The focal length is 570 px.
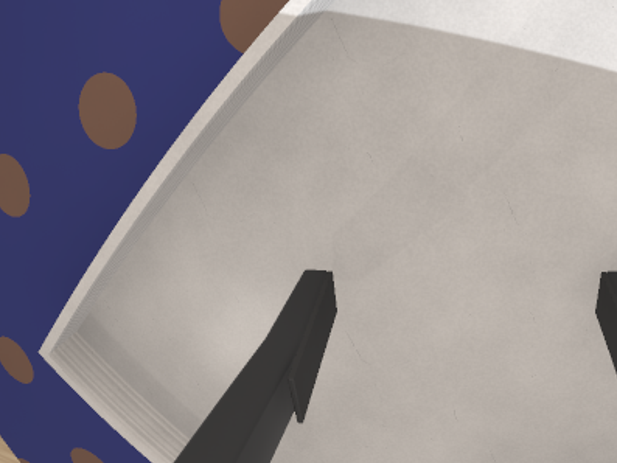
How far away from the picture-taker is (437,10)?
0.117 m

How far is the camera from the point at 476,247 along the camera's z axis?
134 millimetres

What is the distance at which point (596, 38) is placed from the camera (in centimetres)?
10.7

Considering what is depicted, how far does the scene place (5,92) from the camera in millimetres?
169

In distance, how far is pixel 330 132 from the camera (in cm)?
13.5

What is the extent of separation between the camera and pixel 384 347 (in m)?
0.152

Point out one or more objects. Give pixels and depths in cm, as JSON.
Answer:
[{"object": "tray", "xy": [529, 160], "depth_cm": 12.2}]
